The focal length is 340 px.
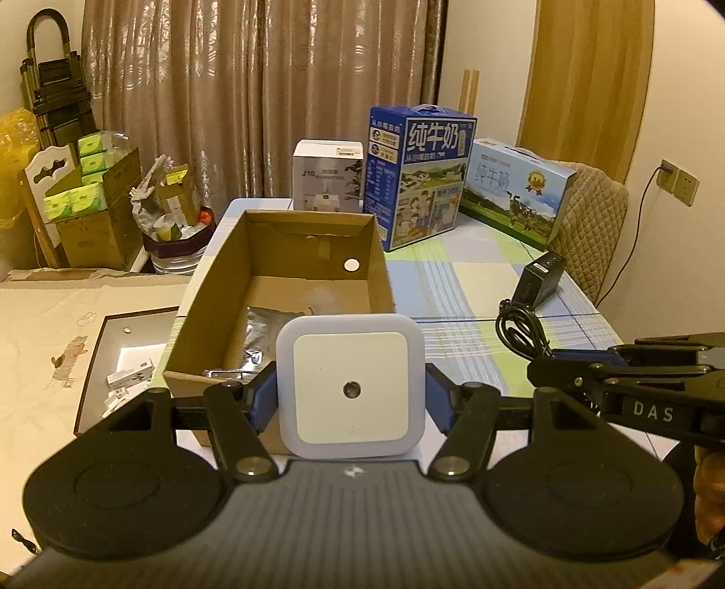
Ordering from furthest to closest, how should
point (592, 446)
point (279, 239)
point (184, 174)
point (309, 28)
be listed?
point (309, 28)
point (184, 174)
point (279, 239)
point (592, 446)

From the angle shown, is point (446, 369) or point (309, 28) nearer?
point (446, 369)

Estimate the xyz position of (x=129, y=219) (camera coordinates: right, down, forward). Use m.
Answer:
(-0.879, -0.262, 1.088)

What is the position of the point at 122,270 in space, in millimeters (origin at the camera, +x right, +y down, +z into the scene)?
(-877, -60, 1057)

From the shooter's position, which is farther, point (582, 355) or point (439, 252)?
point (439, 252)

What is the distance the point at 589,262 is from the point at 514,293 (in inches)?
26.11

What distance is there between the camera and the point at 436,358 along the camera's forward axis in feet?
1.53

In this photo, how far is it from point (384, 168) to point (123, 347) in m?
0.76

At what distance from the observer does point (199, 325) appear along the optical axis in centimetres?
34.0

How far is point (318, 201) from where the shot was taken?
658mm

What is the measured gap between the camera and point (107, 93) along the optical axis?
124.0 cm

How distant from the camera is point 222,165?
1619 millimetres

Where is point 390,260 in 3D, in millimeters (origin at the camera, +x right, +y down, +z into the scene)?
(72, -50, 663)

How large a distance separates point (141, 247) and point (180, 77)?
89.0 cm

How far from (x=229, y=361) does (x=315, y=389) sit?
0.33 metres

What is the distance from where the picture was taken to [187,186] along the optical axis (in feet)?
3.58

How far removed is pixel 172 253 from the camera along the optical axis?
111.3cm

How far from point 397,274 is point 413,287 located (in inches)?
1.74

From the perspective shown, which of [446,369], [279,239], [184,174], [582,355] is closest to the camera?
[582,355]

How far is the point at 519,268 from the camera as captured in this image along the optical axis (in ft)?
2.23

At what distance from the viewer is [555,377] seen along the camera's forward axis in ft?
0.54

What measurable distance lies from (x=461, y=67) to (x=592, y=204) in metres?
0.75

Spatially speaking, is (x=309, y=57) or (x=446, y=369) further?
(x=309, y=57)
